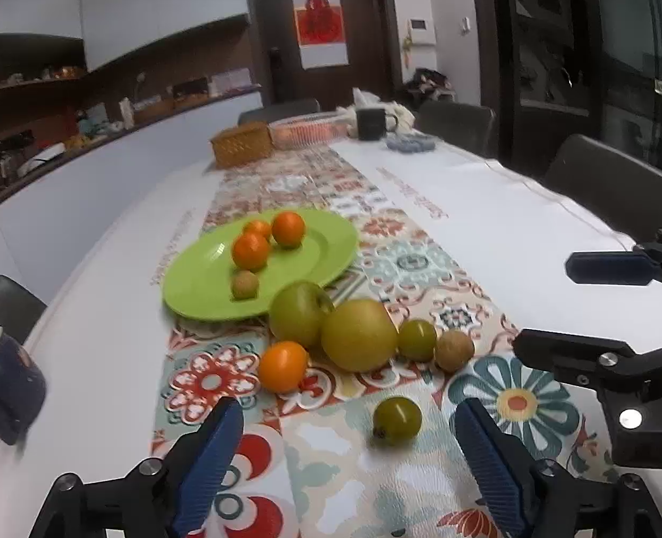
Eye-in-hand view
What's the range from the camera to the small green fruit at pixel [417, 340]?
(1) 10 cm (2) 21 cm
(2)
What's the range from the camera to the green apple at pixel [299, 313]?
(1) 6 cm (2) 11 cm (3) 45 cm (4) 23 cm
(4)
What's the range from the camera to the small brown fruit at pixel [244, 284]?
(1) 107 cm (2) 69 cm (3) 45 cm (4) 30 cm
(4)
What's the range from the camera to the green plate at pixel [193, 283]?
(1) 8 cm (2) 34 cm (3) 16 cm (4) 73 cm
(2)
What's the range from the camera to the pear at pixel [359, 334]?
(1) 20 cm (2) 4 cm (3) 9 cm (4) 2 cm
(1)
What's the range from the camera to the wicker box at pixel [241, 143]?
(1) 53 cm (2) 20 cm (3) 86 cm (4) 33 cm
(3)
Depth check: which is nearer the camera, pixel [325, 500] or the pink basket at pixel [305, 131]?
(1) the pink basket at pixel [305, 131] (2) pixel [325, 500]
(2)
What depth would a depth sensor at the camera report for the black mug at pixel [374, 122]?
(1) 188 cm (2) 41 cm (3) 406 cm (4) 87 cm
(4)
